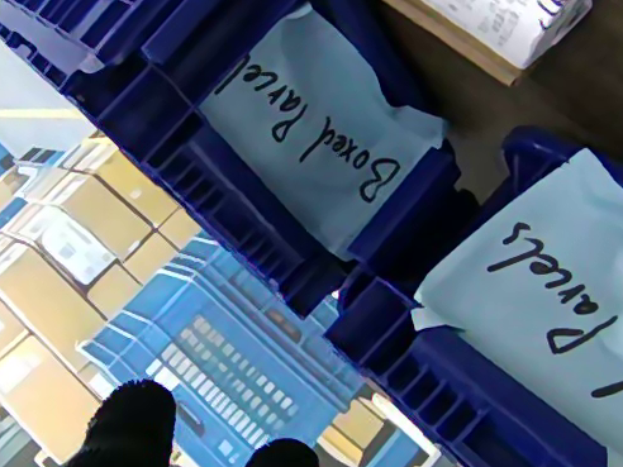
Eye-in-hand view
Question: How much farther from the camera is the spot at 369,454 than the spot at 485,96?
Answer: 0.173 m.

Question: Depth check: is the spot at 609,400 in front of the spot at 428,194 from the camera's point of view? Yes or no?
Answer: Yes.

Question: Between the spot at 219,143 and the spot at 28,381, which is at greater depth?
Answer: The spot at 28,381.

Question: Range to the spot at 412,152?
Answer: 0.400 m.

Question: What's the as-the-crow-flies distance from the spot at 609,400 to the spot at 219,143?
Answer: 0.200 m.

